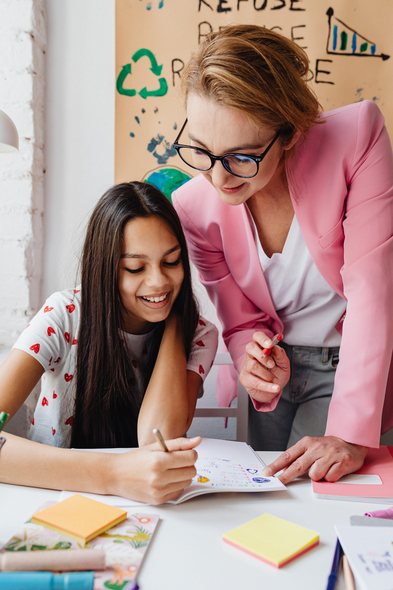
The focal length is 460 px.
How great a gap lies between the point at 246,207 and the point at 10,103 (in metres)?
1.08

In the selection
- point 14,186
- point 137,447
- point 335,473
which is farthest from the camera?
point 14,186

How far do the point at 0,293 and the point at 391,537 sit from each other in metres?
1.47

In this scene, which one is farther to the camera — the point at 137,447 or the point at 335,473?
the point at 137,447

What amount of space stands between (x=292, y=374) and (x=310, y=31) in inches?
48.1

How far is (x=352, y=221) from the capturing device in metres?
0.94

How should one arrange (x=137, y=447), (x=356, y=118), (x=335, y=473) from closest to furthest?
1. (x=335, y=473)
2. (x=356, y=118)
3. (x=137, y=447)

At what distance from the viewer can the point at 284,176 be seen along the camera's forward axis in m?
1.02

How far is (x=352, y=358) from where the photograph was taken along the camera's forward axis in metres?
0.88

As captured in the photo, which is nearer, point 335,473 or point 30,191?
point 335,473

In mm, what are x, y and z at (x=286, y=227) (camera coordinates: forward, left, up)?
(1070, -210, 158)

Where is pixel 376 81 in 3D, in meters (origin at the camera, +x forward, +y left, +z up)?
(1.63, -0.64, 0.76)

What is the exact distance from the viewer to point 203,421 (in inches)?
71.8

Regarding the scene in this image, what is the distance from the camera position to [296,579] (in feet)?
1.69

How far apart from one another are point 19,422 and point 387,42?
1858 millimetres

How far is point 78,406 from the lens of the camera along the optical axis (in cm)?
107

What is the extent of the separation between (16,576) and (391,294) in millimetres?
765

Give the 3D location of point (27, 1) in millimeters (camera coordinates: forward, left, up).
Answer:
(1595, 585, 1016)

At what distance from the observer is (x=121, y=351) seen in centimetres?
110

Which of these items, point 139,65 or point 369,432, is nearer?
point 369,432

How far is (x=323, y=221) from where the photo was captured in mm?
968

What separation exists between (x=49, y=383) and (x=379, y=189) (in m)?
0.89

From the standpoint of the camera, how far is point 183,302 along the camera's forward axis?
3.92 feet
